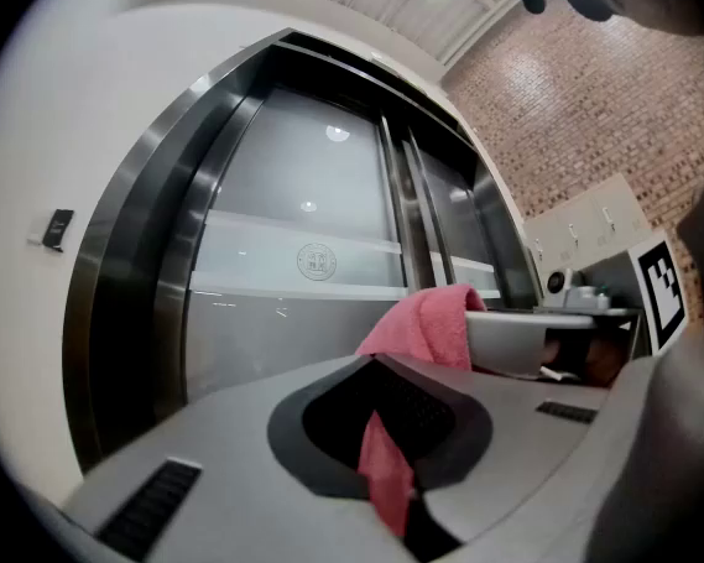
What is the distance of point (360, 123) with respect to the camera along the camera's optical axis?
35.81 inches

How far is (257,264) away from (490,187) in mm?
1650

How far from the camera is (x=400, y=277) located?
0.715 meters

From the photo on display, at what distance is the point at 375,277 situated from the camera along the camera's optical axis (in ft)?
2.205

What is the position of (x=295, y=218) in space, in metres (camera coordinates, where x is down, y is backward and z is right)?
(-0.214, -0.607, -0.197)

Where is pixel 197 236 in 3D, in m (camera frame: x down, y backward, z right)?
(-0.122, -0.458, -0.457)

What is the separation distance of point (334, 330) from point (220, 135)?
860 millimetres

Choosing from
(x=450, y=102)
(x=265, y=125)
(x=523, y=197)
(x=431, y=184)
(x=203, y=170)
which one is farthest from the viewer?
(x=450, y=102)

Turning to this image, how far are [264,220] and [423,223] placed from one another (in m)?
0.632

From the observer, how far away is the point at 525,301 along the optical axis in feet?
3.185

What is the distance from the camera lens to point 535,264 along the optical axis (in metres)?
0.965

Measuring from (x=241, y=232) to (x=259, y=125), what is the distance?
54.9 cm

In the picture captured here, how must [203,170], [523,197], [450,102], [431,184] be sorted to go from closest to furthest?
[203,170] → [431,184] → [523,197] → [450,102]

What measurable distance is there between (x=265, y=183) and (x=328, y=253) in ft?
1.130

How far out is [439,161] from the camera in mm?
1124

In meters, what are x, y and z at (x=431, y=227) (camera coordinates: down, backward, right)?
(-0.241, -0.765, 0.352)

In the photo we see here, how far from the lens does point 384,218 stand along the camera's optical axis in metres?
0.768

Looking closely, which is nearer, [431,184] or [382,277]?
[382,277]

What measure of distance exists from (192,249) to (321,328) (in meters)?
0.443

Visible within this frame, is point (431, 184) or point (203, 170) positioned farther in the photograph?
point (431, 184)

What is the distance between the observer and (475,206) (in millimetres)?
1193

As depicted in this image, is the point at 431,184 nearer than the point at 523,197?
Yes

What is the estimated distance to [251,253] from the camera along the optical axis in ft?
1.719
